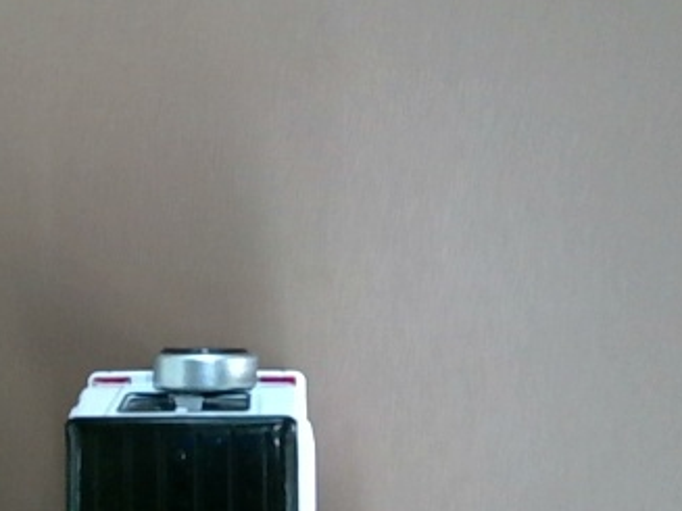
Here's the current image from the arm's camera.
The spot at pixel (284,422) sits 145 millimetres from the camera.
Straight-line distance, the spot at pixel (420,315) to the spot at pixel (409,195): 29 millimetres.
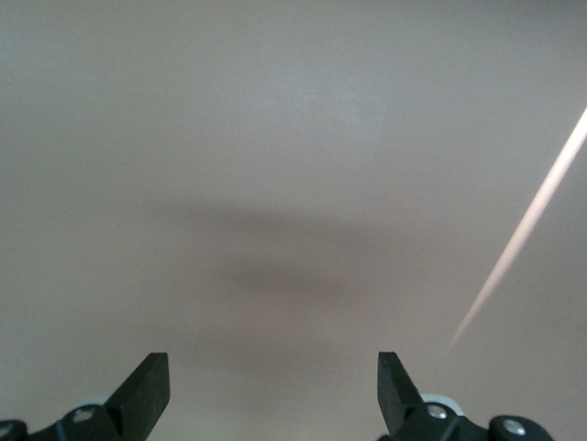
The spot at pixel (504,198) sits 523 millimetres from the camera.
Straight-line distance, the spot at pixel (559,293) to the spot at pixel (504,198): 180 millimetres.
